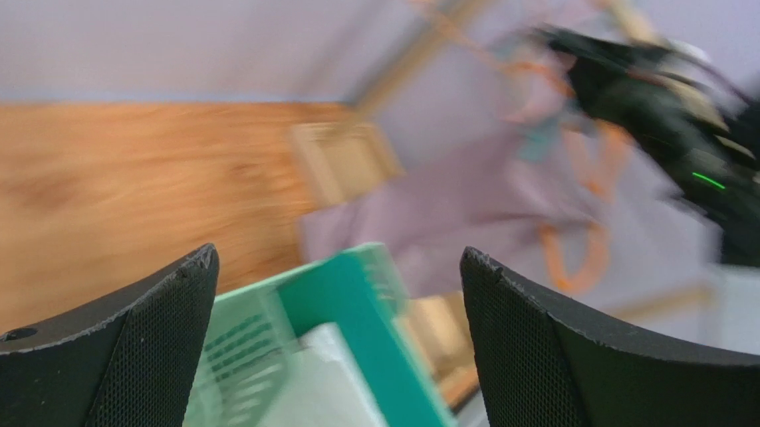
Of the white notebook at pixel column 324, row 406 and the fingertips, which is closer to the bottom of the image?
the white notebook at pixel column 324, row 406
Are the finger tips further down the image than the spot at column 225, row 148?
yes
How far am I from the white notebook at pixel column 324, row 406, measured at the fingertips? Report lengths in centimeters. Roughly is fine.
36 cm
